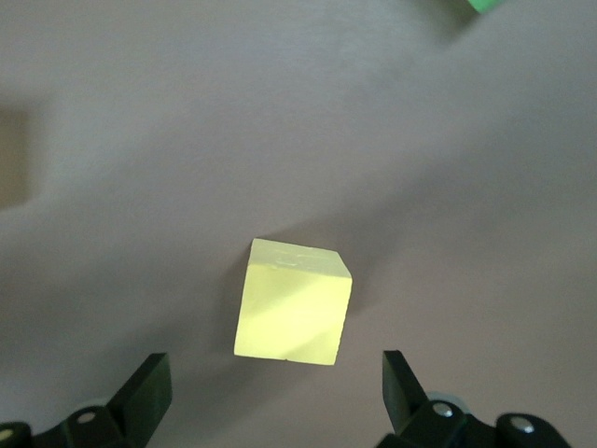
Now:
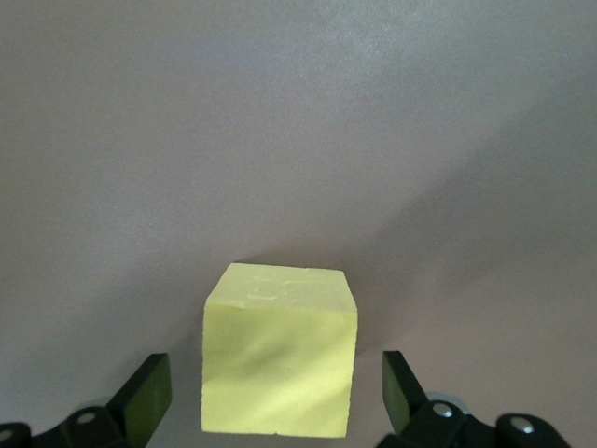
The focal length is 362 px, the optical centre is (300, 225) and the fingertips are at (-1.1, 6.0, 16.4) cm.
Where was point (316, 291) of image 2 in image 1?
[323, 262]
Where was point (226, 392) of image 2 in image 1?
[254, 327]
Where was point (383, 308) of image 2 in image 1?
[368, 279]
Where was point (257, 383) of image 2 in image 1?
[276, 322]
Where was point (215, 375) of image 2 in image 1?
[248, 315]
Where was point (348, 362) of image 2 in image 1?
[342, 312]
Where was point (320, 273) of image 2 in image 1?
[321, 252]
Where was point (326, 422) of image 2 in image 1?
[322, 353]
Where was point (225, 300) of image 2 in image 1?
[261, 262]
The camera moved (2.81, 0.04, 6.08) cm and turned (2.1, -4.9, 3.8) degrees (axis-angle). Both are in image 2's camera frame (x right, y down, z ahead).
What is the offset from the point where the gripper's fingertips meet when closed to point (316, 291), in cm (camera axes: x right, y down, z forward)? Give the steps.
Same point in image 1: (323, 262)
Lens distortion: small
Without the rotation = (323, 262) rotated by (-2.1, 4.9, -3.8) degrees = (357, 273)
Disparity in x = 357 - 316 = 41 px
Pixels from centre = 357 - 300 = 57 px
Depth = (focal length * move right - pixels from centre * move ahead) / disparity = (362 * 2.81 - 57 * 6.08) / 41 = (1017.22 - 346.56) / 41 = 670.66 / 41 = 16.4 cm
Right of the camera = (x - centre x) * depth / focal length = (316 - 300) * 16.4 / 362 = 0.7 cm
Down from the camera = (y - centre y) * depth / focal length = (291 - 225) * 16.4 / 362 = 3.0 cm
From the fingertips = (right, down, depth) - fingertips = (0.7, 3.0, 16.4) - (-1.1, 6.0, 16.4) = (1.8, -3.0, 0.0) cm
Is that point where the fingertips would close? no
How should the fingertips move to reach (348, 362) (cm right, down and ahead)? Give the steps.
Same point in image 1: (342, 312)
Lens distortion: small
Without the rotation = (342, 312) rotated by (-2.1, 4.9, -3.8) degrees = (381, 323)
Disparity in y = 323 - 362 = -39 px
Pixels from centre = 323 - 225 = 98 px
Depth = (focal length * move down - pixels from centre * move ahead) / disparity = (362 * 0.04 - 98 * 6.08) / (-39) = (14.48 - 595.84) / (-39) = -581.36 / (-39) = 14.9 cm
Right of the camera = (x - centre x) * depth / focal length = (348 - 300) * 14.9 / 362 = 2.0 cm
Down from the camera = (y - centre y) * depth / focal length = (362 - 225) * 14.9 / 362 = 5.6 cm
From the fingertips = (right, down, depth) - fingertips = (2.0, 5.6, 14.9) - (-1.1, 6.0, 16.4) = (3.1, -0.4, -1.5) cm
Is that point where the fingertips would close? maybe
